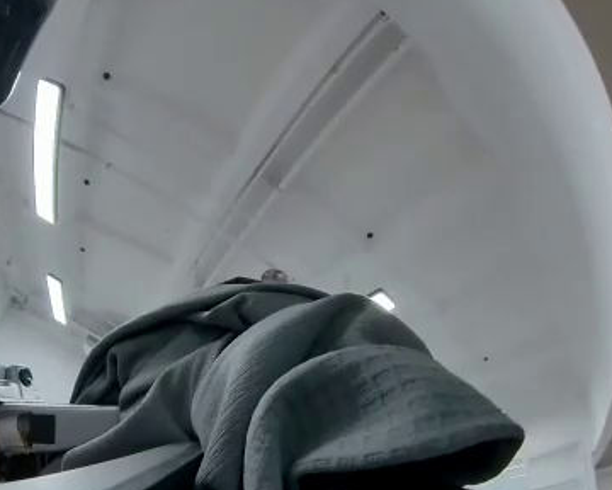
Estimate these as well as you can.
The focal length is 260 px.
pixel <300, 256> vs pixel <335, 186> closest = pixel <335, 186>
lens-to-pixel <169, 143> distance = 1.92 m
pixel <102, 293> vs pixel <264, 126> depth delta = 1.23 m
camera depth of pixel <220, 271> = 2.82 m
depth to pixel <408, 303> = 2.97 m
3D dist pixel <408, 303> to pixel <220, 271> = 2.21 m
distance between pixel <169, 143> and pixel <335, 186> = 1.40 m
